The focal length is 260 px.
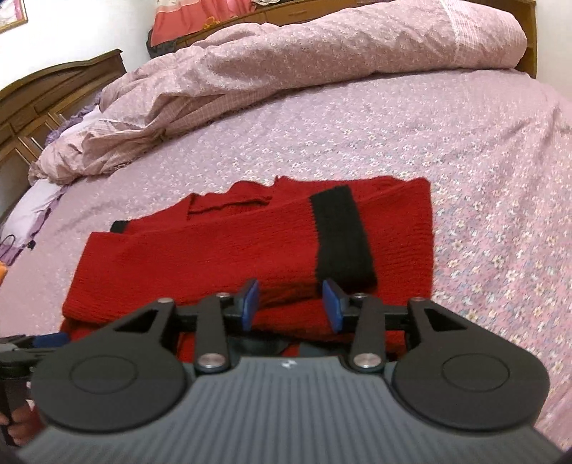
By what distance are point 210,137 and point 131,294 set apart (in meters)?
0.398

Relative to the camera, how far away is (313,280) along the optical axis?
18.1 cm

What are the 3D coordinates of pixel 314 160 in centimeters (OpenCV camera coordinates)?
(3.4, -8.1, 35.9)

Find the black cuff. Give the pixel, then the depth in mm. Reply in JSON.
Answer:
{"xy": [341, 236], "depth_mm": 201}

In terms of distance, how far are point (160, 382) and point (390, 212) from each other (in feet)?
0.688

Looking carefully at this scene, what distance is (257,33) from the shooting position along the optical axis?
0.821 m

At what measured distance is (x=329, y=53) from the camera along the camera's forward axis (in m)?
0.493

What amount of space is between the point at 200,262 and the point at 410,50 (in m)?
0.598

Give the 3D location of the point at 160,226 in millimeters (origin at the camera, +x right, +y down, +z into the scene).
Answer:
(-169, 10, 321)

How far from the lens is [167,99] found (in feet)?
1.777

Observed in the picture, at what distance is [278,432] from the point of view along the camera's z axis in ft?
0.118

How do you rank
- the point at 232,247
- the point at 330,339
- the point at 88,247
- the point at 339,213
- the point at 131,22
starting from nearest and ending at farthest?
the point at 330,339, the point at 339,213, the point at 232,247, the point at 88,247, the point at 131,22

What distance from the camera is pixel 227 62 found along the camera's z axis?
0.523 metres

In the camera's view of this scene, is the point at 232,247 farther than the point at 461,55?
No

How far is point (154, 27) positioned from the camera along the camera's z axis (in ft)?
5.887

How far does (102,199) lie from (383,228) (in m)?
0.591

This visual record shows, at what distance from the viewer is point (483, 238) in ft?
0.618

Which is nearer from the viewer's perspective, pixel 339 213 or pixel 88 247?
pixel 339 213
